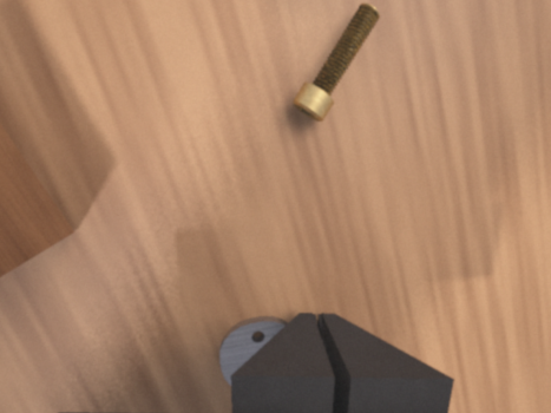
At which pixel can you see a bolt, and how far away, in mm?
(336, 65), 80 mm

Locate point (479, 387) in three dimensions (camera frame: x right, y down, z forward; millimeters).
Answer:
(75, 67, 116)

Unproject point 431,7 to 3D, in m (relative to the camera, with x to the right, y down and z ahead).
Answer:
(0.042, -0.053, 0.086)

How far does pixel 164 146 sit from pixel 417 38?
2.91 inches

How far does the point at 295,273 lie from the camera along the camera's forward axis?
99mm

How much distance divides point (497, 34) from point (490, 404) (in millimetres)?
127

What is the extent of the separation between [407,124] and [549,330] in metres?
0.095

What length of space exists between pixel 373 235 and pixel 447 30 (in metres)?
0.061

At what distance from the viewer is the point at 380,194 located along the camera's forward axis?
3.78 inches

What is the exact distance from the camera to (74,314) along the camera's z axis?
3.73 inches

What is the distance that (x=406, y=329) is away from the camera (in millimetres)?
108

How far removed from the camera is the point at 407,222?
0.099 metres

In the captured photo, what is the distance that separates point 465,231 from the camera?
10.2 cm

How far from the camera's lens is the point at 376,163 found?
9.4cm

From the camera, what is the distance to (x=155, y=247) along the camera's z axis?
9.3 centimetres
